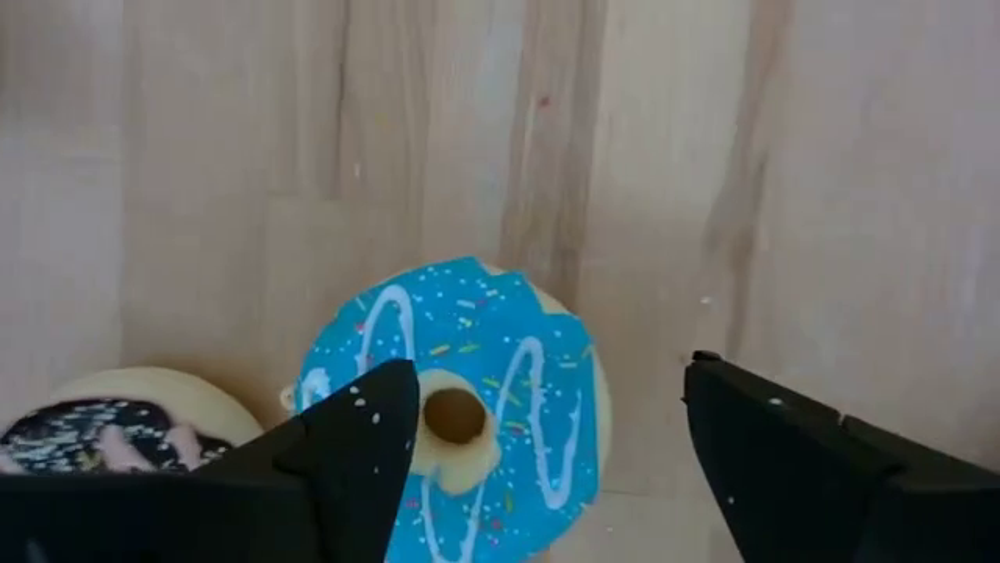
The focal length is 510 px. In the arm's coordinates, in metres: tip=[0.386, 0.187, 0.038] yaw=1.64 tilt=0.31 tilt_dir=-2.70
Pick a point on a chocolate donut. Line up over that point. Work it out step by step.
Chocolate donut: pixel (110, 430)
Where the gripper would land: (552, 360)
Error right in the image: about -0.118 m
Error up in the image: about -0.024 m
Image right, in the arm's axes = (cos(yaw), sin(yaw)) = (cos(1.64), sin(1.64)) = (-0.069, 0.998)
Image up, in the arm's axes = (-sin(yaw), cos(yaw)) = (-0.998, -0.069)
Move = error right * image right + error up * image up = -0.118 * (-0.069, 0.998) + (-0.024) * (-0.998, -0.069) = (0.032, -0.116) m
Goal = tip + move = (0.386, 0.187) + (0.032, -0.116) = (0.418, 0.071) m
Length of the move = sqrt(0.032^2 + (-0.116)^2) = 0.120 m
Lined up to begin with (within 0.02 m)? 0.120 >= 0.02, so no
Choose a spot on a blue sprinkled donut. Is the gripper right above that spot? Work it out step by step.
Blue sprinkled donut: pixel (471, 352)
Where the gripper would land: (552, 360)
Error right in the image: about -0.018 m
Error up in the image: about 0.001 m
Image right, in the arm's axes = (cos(yaw), sin(yaw)) = (cos(1.64), sin(1.64)) = (-0.069, 0.998)
Image up, in the arm's axes = (-sin(yaw), cos(yaw)) = (-0.998, -0.069)
Move = error right * image right + error up * image up = -0.018 * (-0.069, 0.998) + 0.001 * (-0.998, -0.069) = (0.000, -0.018) m
Goal = tip + move = (0.386, 0.187) + (0.000, -0.018) = (0.386, 0.169) m
Length of the move = sqrt(0.000^2 + (-0.018)^2) = 0.018 m
Lined up (within 0.02 m)? 0.018 < 0.02, so yes
